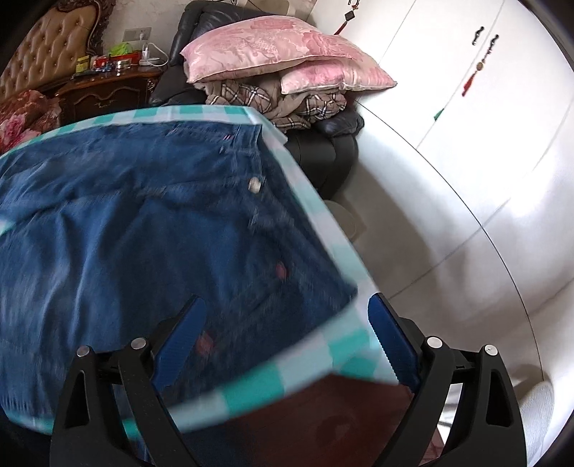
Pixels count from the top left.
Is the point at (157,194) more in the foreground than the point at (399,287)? yes
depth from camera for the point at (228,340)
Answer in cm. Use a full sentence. The camera is separated from the point at (228,340) by 17.1 cm.
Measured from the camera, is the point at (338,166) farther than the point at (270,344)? yes
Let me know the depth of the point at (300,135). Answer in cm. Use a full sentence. The camera is separated from the point at (300,135) by 79.9 cm.
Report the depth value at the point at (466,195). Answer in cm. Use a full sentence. From the lens, the point at (466,195) is about 58.5 cm away.
